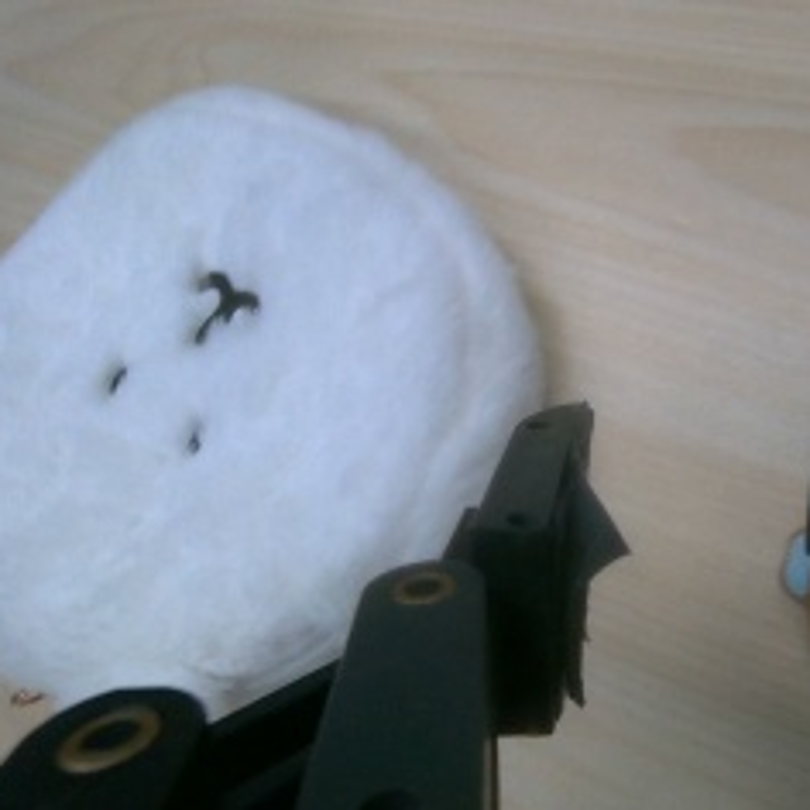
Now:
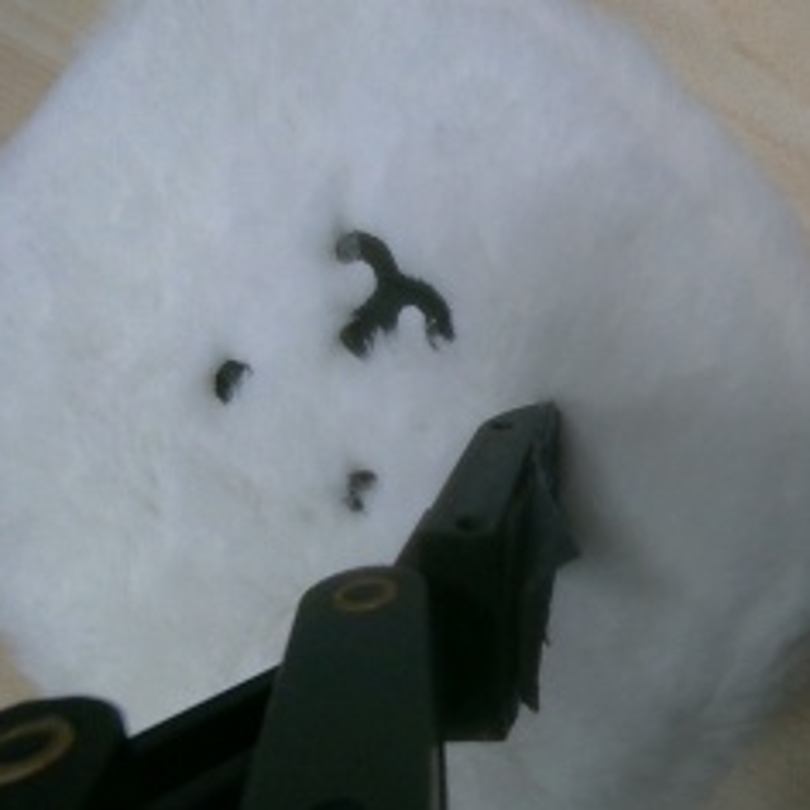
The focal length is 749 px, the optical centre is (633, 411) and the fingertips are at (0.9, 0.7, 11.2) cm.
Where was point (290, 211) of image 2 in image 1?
[166, 262]
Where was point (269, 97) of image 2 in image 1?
[160, 201]
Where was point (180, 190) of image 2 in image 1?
[99, 264]
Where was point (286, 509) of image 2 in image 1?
[146, 455]
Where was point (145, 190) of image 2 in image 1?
[77, 268]
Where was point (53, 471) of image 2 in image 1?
out of view
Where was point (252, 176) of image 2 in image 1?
[145, 248]
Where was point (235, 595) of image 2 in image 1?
[100, 515]
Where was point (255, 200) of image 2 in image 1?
[146, 261]
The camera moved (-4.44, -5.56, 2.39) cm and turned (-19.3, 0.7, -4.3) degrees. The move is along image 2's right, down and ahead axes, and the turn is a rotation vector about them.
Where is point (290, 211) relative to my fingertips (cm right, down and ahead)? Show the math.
Match in image 1: (166, 262)
Lens distortion: small
With the camera's turn undone = (166, 262) rotated by (19.3, -0.7, 4.3) degrees = (107, -77)
Parallax in y = -77 - 211 = -288 px
Pixels from centre = -77 - 411 = -488 px
Depth = (focal length * move down - pixels from centre * move ahead) / parallax = (749 * (-5.56) - (-488) * 2.39) / (-288) = (-4164.44 - (-1166.32)) / (-288) = -2998.12 / (-288) = 10.4 cm
Right of the camera = (x - centre x) * depth / focal length = (290 - 633) * 10.4 / 749 = -4.8 cm
Down from the camera = (y - centre y) * depth / focal length = (211 - 411) * 10.4 / 749 = -2.8 cm
From the fingertips = (right, down, depth) - fingertips = (-4.8, -2.8, 10.4) - (0.9, 0.7, 11.2) = (-5.7, -3.5, -0.8) cm
Would closing now pinch that exact spot? no
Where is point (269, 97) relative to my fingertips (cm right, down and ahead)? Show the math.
Match in image 1: (160, 201)
Lens distortion: small
With the camera's turn undone = (160, 201) rotated by (19.3, -0.7, 4.3) degrees = (88, -162)
Parallax in y = -162 - 97 = -259 px
Pixels from centre = -162 - 411 = -573 px
Depth = (focal length * move down - pixels from centre * move ahead) / parallax = (749 * (-5.56) - (-573) * 2.39) / (-259) = (-4164.44 - (-1369.47)) / (-259) = -2794.97 / (-259) = 10.8 cm
Right of the camera = (x - centre x) * depth / focal length = (269 - 633) * 10.8 / 749 = -5.2 cm
Down from the camera = (y - centre y) * depth / focal length = (97 - 411) * 10.8 / 749 = -4.5 cm
From the fingertips = (right, down, depth) - fingertips = (-5.2, -4.5, 10.8) - (0.9, 0.7, 11.2) = (-6.1, -5.2, -0.4) cm
Would closing now pinch that exact spot? no
